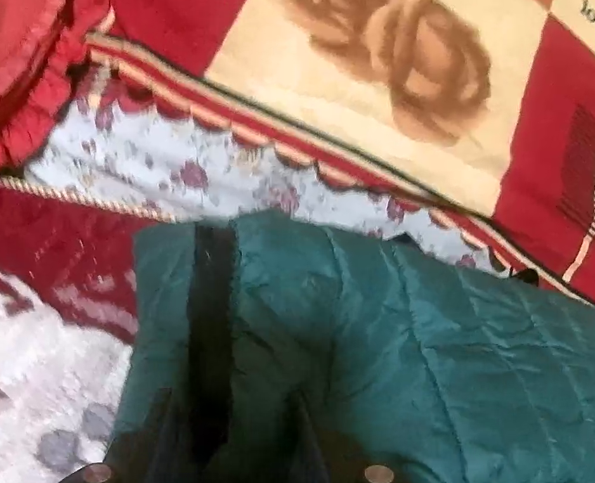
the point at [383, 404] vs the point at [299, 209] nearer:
the point at [383, 404]
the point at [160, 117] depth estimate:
0.30 m
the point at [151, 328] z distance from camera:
0.17 m
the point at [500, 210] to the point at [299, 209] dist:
0.19 m
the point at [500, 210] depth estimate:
0.33 m
